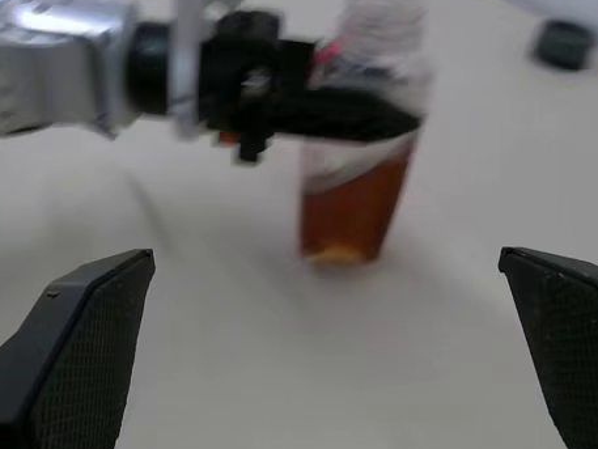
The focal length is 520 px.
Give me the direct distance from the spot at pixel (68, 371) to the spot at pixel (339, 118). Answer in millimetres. 204 mm
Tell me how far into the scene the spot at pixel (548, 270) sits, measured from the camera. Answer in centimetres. 8.9 cm
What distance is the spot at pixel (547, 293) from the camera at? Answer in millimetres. 89 mm
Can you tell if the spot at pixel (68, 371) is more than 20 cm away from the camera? no
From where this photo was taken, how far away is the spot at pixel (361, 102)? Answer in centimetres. 24.8 cm
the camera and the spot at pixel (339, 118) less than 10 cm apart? no
